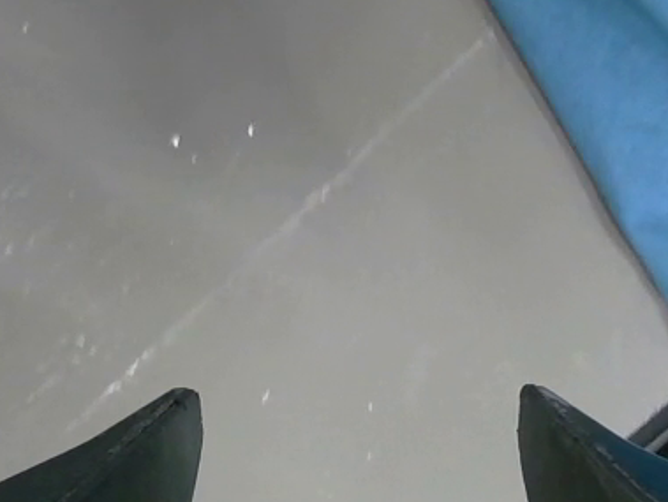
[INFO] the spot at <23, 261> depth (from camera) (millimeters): 199
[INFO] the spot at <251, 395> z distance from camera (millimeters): 236
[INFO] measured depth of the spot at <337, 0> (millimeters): 193
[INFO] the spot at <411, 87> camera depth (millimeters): 208
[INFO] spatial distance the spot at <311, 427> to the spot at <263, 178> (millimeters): 95
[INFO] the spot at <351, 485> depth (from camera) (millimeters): 264
